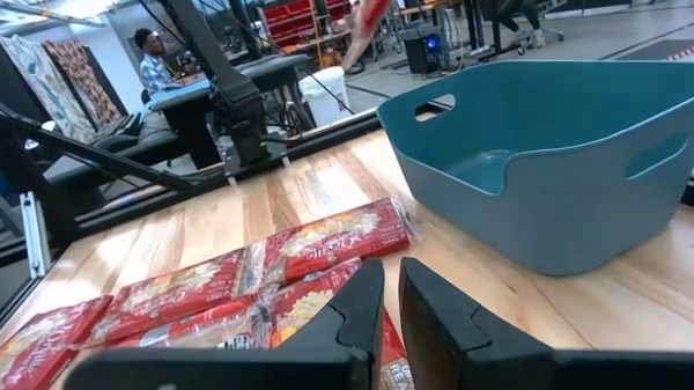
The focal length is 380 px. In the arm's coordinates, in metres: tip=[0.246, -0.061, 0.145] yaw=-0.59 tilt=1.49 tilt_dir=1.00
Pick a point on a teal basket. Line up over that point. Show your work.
Teal basket: at (551, 166)
Where the gripper would land: below the picture
Gap right in the picture ≈ 0.106 m
Gap up in the picture ≈ 0.135 m
Picture right, in the arm's axes = (cos(yaw), sin(yaw)) = (cos(-0.59), sin(-0.59)) = (0.831, -0.556)
Picture up, in the arm's axes = (-sin(yaw), cos(yaw)) = (0.556, 0.831)
Move = gap right × picture right + gap up × picture up = 0.106 × (0.831, -0.556) + 0.135 × (0.556, 0.831) = (0.163, 0.053) m
New position = tip + move = (0.246, -0.061) + (0.163, 0.053) = (0.409, -0.008) m
Distance to move = √(0.163² + 0.053²) = 0.171 m
Lined up already (within 0.02 m)? 0.171 ≥ 0.02, so no
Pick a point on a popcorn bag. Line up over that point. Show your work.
Popcorn bag: at (363, 233)
Where the gripper would land: below the picture
Gap right in the picture ≈ -0.037 m
Gap up in the picture ≈ 0.269 m
Picture right, in the arm's axes = (cos(yaw), sin(yaw)) = (cos(-0.59), sin(-0.59)) = (0.831, -0.556)
Picture up, in the arm's axes = (-sin(yaw), cos(yaw)) = (0.556, 0.831)
Move = gap right × picture right + gap up × picture up = -0.037 × (0.831, -0.556) + 0.269 × (0.556, 0.831) = (0.119, 0.244) m
New position = tip + move = (0.246, -0.061) + (0.119, 0.244) = (0.365, 0.183) m
Distance to move = √(0.119² + 0.244²) = 0.271 m
Lined up already (within 0.02 m)? 0.271 ≥ 0.02, so no
